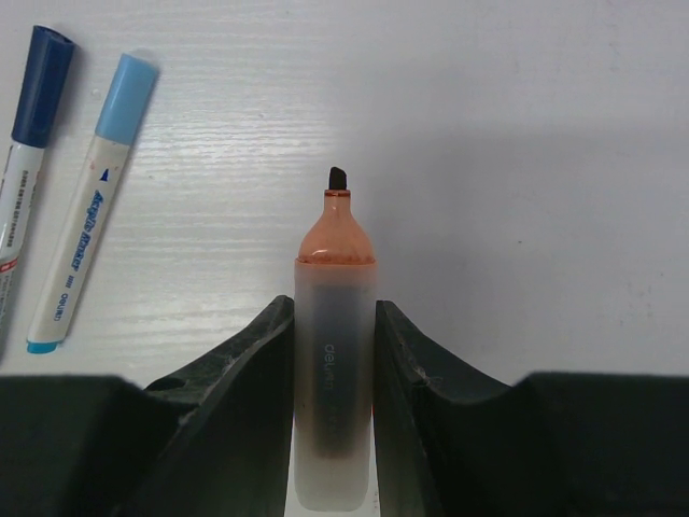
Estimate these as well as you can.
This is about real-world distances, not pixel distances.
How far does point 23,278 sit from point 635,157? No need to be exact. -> 25 centimetres.
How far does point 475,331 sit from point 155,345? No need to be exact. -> 14 centimetres.
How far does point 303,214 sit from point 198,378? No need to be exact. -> 10 centimetres.
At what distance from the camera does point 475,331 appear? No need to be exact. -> 18 centimetres.
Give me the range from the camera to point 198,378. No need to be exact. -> 8 centimetres.
